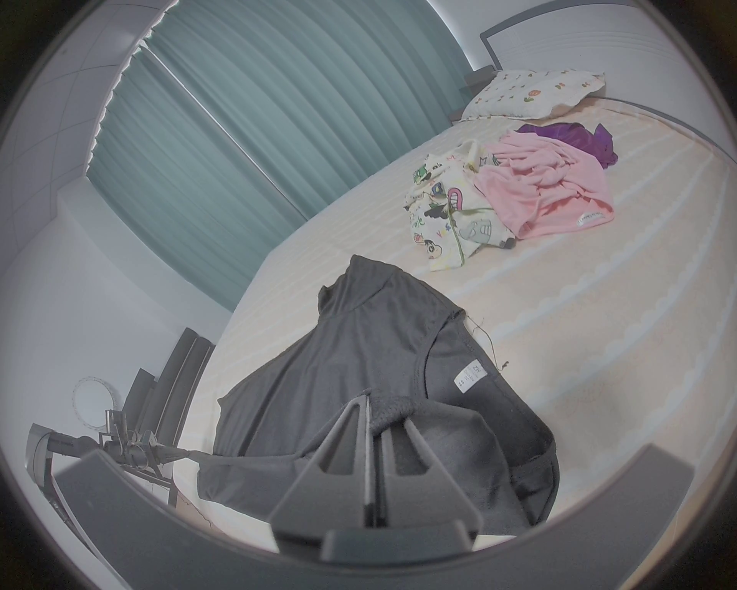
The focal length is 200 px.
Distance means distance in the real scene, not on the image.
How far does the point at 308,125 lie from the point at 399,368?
1.604 metres

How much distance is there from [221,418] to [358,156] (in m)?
1.630

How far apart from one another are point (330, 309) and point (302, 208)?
4.716 feet

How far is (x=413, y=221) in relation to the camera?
1.212 ft

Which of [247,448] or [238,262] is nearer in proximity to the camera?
[247,448]

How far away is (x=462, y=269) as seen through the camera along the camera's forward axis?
0.266m

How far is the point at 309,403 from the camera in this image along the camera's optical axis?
0.263m

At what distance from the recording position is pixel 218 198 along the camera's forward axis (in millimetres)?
1347

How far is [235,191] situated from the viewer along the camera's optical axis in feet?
4.406

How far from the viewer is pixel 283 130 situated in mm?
1096

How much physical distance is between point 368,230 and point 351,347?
0.350 meters

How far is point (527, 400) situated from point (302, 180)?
170.0 centimetres

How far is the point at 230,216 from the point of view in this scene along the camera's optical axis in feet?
4.834

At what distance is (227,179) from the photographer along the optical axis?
1.262m

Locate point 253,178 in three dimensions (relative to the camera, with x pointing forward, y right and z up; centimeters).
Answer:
(130.2, -90.4, 91.7)

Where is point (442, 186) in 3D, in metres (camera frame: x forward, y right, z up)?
(0.308, 0.128, 0.187)

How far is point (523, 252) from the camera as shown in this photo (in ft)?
0.717

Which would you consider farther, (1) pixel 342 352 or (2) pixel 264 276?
(2) pixel 264 276

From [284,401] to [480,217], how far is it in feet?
1.358

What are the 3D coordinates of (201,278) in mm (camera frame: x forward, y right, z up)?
(1856, -1899, 187)

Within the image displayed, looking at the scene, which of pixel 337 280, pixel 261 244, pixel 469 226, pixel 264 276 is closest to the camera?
pixel 469 226

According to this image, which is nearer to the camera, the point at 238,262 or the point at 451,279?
the point at 451,279

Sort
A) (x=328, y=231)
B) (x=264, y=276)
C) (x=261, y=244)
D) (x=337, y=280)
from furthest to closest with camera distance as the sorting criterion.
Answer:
(x=261, y=244), (x=264, y=276), (x=328, y=231), (x=337, y=280)
